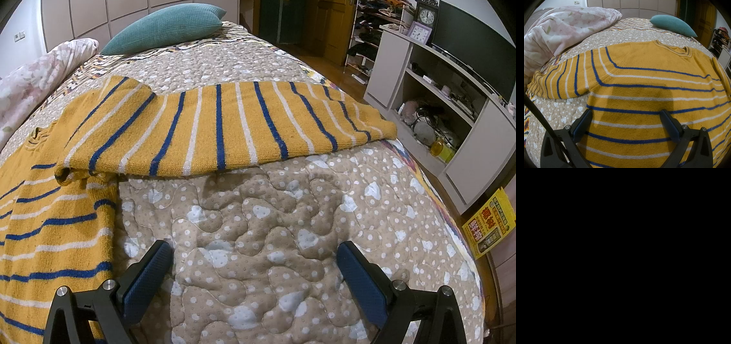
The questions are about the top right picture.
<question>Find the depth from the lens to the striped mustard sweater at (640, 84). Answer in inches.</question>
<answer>I'd say 4.9 inches.</answer>
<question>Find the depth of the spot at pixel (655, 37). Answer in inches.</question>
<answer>I'd say 11.5 inches.</answer>
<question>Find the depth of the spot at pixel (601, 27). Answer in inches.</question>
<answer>I'd say 16.4 inches.</answer>
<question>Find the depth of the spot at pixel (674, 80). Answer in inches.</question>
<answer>I'd say 5.1 inches.</answer>
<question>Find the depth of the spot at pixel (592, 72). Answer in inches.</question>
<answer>I'd say 5.6 inches.</answer>
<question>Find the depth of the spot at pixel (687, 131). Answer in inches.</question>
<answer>I'd say 2.0 inches.</answer>
